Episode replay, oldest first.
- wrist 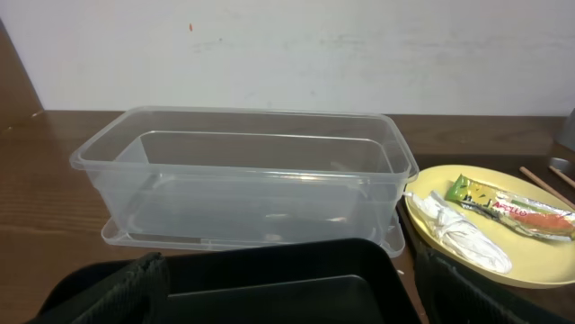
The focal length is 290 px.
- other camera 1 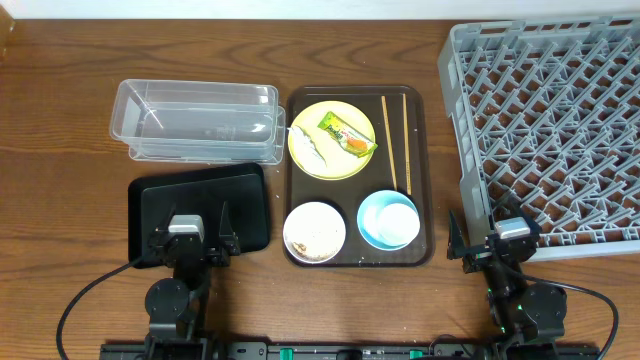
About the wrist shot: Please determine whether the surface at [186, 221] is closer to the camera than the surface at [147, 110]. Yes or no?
yes
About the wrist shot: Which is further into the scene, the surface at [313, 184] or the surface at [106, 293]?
the surface at [313, 184]
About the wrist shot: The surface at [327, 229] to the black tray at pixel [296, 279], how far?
5.6 cm
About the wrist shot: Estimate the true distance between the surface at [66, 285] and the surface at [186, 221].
10.7 cm
